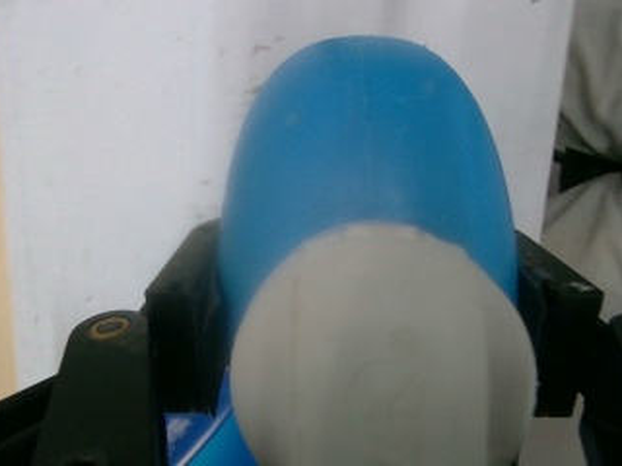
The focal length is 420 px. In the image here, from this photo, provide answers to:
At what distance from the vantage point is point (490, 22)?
0.32m

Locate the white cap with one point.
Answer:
(380, 344)

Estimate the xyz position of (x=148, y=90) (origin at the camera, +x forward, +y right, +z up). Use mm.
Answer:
(374, -145, 128)

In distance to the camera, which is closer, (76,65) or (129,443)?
(129,443)

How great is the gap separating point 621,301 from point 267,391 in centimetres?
51.9

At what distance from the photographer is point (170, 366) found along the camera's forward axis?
0.07 meters

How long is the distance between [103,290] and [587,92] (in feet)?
1.76

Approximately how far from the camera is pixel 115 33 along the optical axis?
37.0cm

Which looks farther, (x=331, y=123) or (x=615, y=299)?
(x=615, y=299)

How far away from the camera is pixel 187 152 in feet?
1.24

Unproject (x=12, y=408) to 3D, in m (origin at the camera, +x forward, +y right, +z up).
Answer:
(0.065, -0.047, -0.027)

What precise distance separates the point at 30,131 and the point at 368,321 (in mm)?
453

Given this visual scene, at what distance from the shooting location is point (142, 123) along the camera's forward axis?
0.38 meters

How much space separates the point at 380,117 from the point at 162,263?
360 millimetres

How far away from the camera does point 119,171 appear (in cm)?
39.0

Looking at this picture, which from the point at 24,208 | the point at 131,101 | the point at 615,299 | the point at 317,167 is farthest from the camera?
the point at 615,299

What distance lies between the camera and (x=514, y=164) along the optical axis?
337 mm

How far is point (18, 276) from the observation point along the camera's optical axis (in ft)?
1.40
